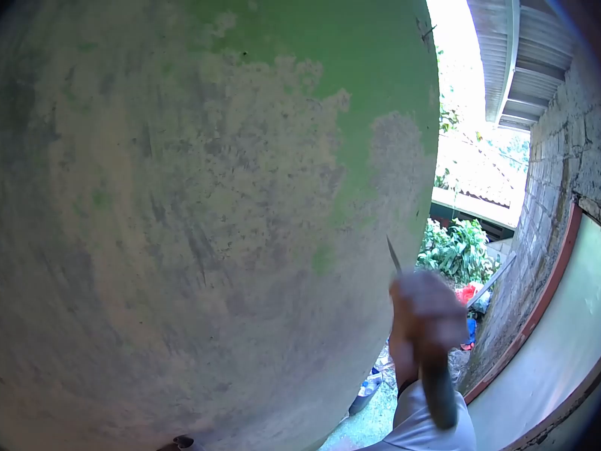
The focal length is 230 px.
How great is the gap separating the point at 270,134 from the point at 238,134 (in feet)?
0.087

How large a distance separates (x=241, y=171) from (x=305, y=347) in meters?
0.261

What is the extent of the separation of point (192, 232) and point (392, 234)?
28.2cm

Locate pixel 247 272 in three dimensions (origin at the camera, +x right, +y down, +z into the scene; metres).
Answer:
(-0.046, 0.041, 0.196)

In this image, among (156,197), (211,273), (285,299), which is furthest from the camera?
(285,299)

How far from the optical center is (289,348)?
0.279m

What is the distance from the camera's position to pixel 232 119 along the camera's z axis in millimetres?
145

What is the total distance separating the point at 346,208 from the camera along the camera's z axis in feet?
0.819

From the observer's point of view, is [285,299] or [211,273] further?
[285,299]

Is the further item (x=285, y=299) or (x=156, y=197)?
(x=285, y=299)

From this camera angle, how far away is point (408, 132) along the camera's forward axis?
11.02 inches

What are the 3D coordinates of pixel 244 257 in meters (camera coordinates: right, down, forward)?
(-0.047, 0.027, 0.189)

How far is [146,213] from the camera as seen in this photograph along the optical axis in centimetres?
12.8

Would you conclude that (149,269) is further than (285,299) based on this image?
No

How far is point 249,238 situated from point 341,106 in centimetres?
15.1

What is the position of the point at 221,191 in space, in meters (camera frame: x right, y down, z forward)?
(-0.057, -0.025, 0.158)

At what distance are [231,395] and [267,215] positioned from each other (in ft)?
0.848

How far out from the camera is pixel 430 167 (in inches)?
13.97

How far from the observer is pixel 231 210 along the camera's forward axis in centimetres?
16.8

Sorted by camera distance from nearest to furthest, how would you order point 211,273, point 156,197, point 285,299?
point 156,197
point 211,273
point 285,299

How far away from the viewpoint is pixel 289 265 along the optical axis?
0.225m

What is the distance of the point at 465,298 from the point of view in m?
2.256

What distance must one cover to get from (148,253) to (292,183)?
0.421 ft
